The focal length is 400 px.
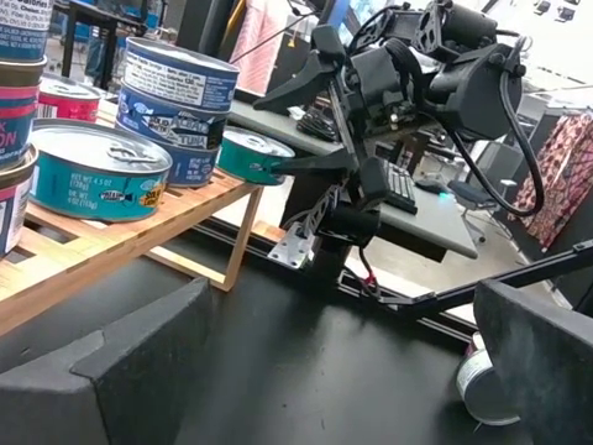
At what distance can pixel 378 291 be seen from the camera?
1.898 ft

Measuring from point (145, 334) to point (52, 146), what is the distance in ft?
0.638

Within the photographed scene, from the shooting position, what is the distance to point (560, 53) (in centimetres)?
443.8

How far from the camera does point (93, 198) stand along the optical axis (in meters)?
0.223

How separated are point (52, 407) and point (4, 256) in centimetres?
15.7

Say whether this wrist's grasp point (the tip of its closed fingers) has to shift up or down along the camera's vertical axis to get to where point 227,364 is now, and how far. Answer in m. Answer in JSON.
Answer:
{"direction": "down", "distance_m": 0.120}

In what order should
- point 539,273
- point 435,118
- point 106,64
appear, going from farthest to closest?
point 106,64 → point 539,273 → point 435,118

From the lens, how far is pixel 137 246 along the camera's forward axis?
240 mm

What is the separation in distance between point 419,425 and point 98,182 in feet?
1.232

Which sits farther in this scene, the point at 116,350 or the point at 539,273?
the point at 539,273

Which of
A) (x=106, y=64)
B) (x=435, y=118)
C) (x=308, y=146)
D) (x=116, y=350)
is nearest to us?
(x=116, y=350)

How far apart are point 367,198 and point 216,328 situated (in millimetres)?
220

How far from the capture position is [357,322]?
0.545 meters

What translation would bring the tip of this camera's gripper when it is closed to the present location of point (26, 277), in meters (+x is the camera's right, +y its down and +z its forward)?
(-0.128, 0.003, 0.063)

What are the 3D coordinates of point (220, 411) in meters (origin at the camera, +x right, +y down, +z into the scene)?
(-0.065, 0.163, 0.345)

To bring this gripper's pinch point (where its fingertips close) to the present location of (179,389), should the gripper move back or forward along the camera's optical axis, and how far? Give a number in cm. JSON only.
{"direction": "back", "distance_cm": 2.3}

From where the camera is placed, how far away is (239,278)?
55.0 cm

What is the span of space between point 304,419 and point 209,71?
1.007 feet

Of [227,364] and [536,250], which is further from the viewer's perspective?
[536,250]

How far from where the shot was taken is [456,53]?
1.155ft

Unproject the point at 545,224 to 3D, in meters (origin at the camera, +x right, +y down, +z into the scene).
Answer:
(2.521, 0.018, 3.943)

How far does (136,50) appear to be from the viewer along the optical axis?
0.924 ft

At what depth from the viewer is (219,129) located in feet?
1.058

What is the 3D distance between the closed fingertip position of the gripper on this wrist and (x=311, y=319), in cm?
42.2

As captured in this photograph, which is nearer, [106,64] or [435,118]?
[435,118]

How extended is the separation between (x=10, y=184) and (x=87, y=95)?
0.741 feet

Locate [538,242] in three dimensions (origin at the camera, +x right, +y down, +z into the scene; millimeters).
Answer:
(2463, 207, 3972)
